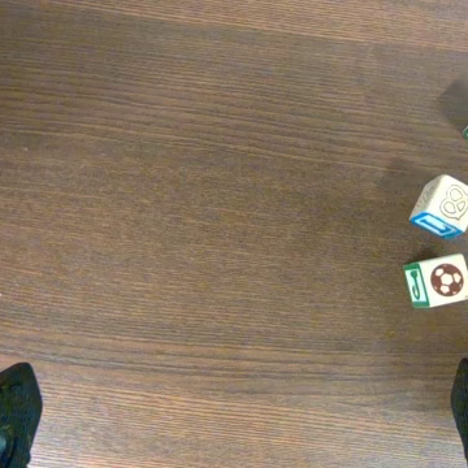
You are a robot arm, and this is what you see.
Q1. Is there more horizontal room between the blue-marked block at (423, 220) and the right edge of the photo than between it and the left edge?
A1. No

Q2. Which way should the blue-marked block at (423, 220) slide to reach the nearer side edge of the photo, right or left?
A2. Right

